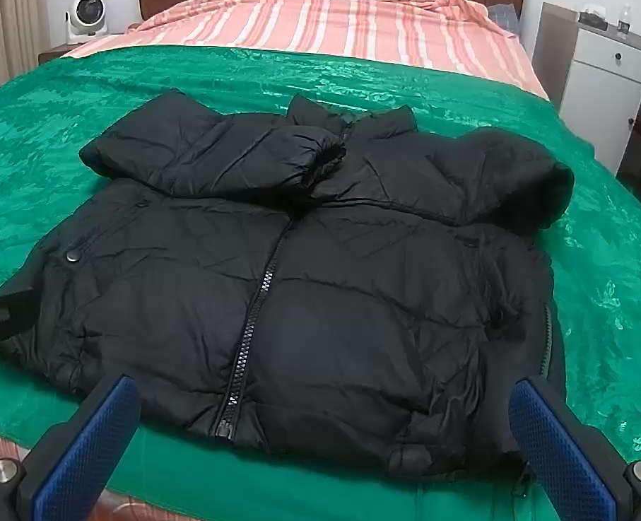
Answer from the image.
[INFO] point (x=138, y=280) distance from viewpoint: 13.7 inches
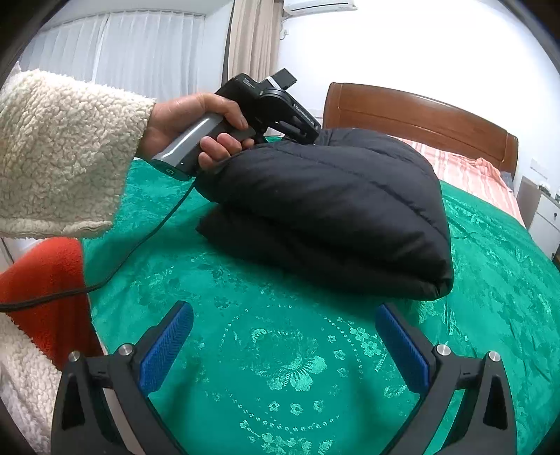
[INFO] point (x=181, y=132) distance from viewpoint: 6.9 inches
